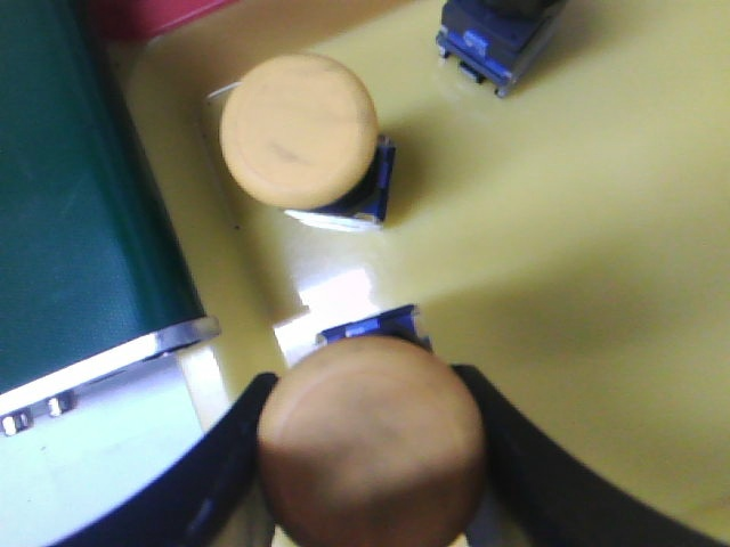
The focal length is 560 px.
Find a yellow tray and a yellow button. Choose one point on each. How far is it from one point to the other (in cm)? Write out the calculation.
Yellow tray: pixel (556, 234), depth ~ 20.0 cm
Yellow button: pixel (300, 122), depth ~ 13.3 cm
Gap in the image plane ~ 8.7 cm
Depth gap = 20.0 - 13.3 = 6.7 cm
Total distance = sqrt(gap in the image plane**2 + depth gap**2) = sqrt(8.7**2 + 6.7**2) = 11.0 cm
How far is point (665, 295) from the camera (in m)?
0.194
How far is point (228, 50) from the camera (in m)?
0.205
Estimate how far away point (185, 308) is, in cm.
14.7
